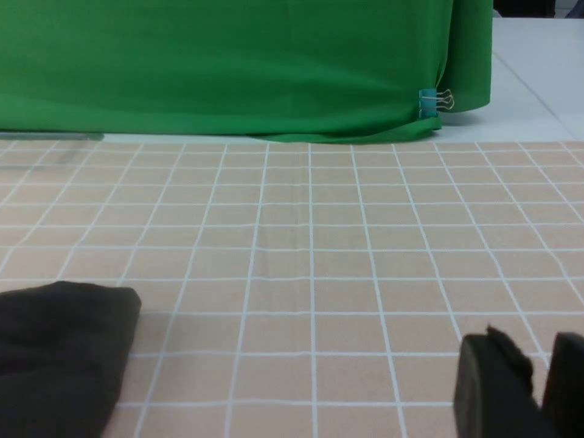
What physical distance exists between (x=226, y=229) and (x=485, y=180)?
267 millimetres

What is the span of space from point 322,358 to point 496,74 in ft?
2.251

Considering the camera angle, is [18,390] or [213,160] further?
[213,160]

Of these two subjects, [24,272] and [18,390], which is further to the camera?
[24,272]

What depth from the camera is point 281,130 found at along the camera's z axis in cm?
66.2

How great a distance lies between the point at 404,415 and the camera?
0.999ft

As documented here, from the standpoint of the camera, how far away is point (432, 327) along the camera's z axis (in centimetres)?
36.4

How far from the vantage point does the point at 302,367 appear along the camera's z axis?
1.110ft

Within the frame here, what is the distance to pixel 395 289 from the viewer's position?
401 millimetres

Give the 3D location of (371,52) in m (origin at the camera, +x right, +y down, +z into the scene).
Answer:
(0.088, -0.182, 0.604)

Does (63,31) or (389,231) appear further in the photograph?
(63,31)

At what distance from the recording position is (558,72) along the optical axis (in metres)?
0.876

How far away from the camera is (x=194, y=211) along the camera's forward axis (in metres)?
0.510

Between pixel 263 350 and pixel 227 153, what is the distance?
31.5cm

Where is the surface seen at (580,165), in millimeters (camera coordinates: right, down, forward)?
(307, -57, 578)

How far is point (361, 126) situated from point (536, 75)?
1.313 ft

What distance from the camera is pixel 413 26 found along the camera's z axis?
580 millimetres

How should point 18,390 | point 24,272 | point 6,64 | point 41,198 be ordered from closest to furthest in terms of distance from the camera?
point 18,390 < point 24,272 < point 41,198 < point 6,64

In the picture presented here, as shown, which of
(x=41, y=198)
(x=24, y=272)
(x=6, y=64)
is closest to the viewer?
(x=24, y=272)

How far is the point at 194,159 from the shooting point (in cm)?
60.8

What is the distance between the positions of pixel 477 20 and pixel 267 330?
426 mm

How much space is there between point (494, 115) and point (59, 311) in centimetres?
58.4

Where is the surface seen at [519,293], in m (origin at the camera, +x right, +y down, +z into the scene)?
(0.165, 0.054, 0.393)
